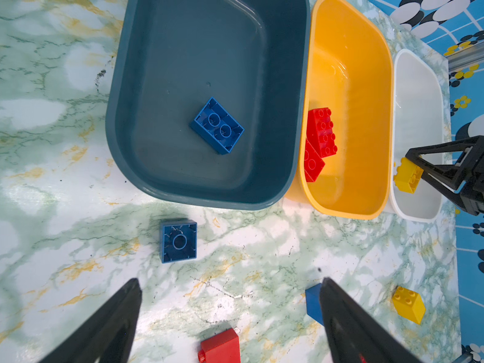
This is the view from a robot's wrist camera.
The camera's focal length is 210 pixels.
If you cut the photo vertically between the blue lego @ (213, 124) and the small square blue brick @ (313, 293), would the small square blue brick @ (313, 293) be on the left-hand piece?
Options: no | yes
Answer:
no
Is the list [the red lego @ (219, 354), the small square blue brick @ (313, 293)] already sorted by image x from smallest to largest, with x growing rightward?
Options: yes | no
Answer:
yes
